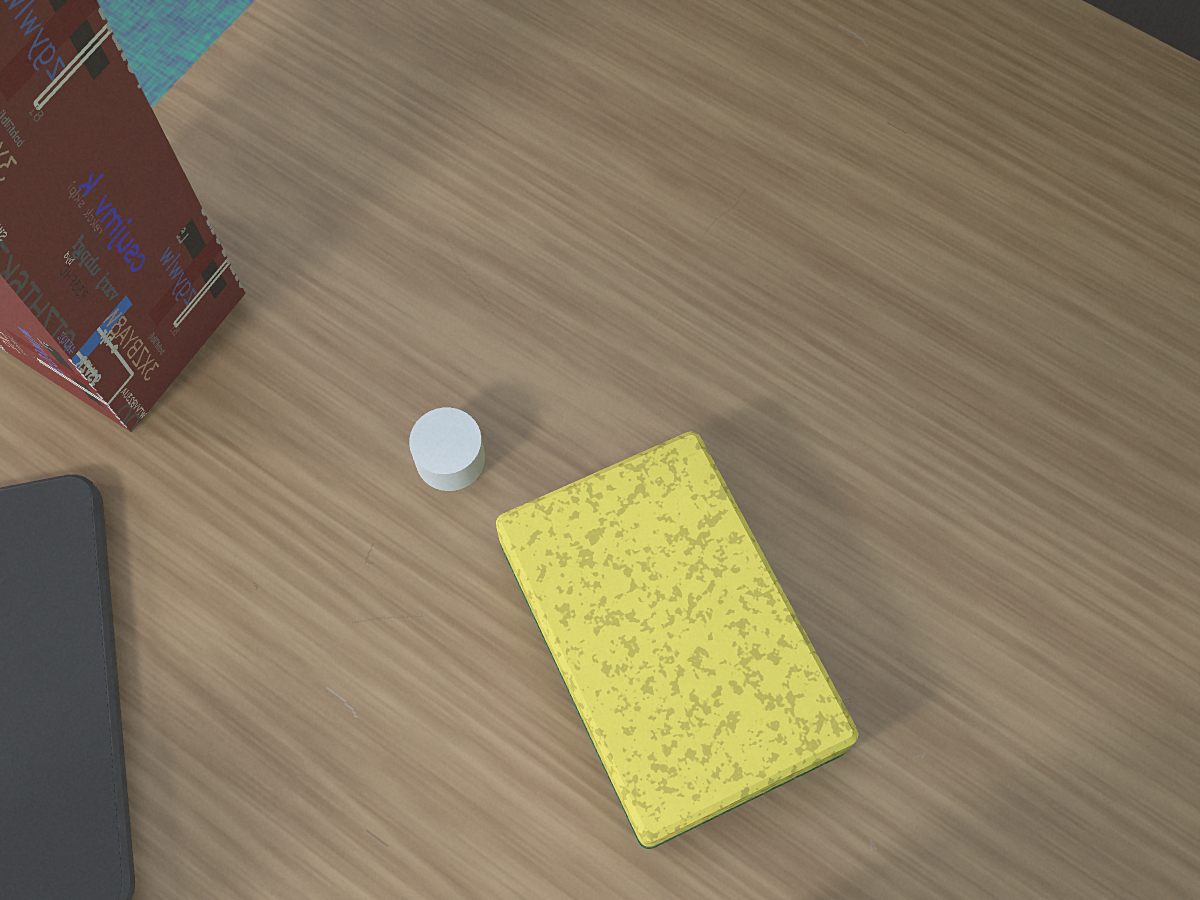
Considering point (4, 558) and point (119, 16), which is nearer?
point (4, 558)

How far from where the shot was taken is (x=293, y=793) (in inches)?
17.85

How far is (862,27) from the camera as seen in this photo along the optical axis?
1.837 ft

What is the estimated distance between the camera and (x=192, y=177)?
537 millimetres

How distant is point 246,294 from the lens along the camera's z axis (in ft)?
1.701

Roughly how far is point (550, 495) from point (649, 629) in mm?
55

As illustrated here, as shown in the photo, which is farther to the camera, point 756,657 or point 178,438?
point 178,438

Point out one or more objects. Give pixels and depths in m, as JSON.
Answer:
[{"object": "sponge", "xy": [674, 638], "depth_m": 0.445}]

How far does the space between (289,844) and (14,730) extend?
95mm

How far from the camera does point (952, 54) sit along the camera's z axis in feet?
1.821

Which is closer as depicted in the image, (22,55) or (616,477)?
(22,55)

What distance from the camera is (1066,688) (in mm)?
464

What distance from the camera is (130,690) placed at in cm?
46.6

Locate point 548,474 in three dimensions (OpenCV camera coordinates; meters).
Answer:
(-0.018, 0.008, 0.492)

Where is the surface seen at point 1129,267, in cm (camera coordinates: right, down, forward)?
(19.3, -6.7, 52.0)

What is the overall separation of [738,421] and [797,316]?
0.047 metres

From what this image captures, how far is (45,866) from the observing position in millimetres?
438

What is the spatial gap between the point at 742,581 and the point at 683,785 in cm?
6.7
